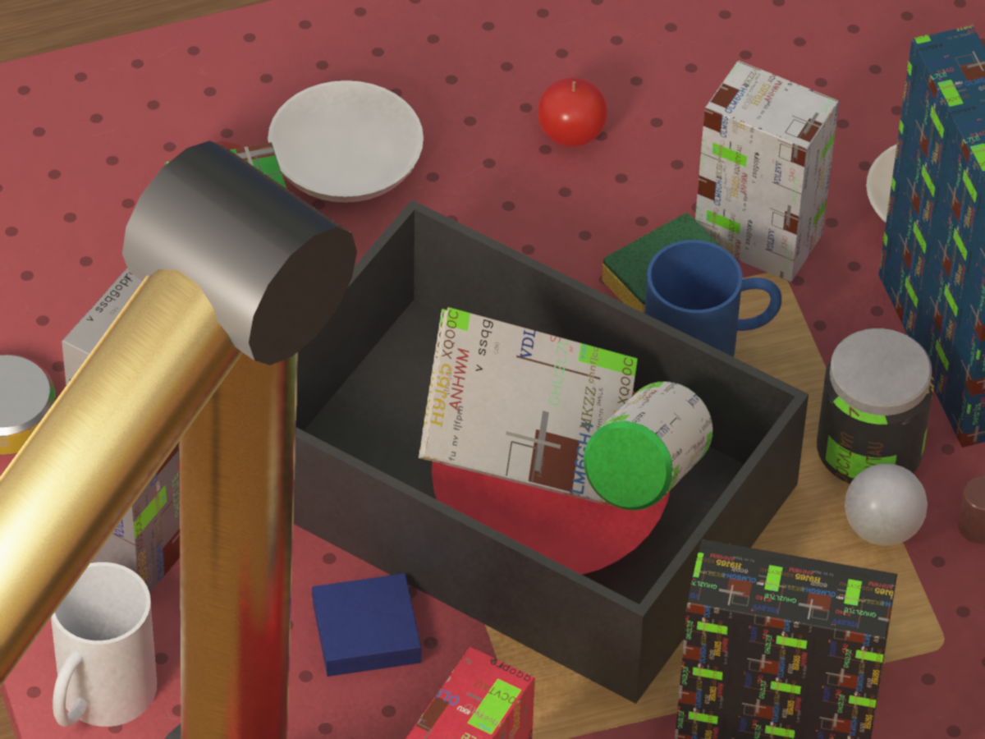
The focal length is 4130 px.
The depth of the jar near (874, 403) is 3.3 m.
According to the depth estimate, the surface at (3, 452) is 3.4 m from the camera.
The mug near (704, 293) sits 3.5 m from the camera.
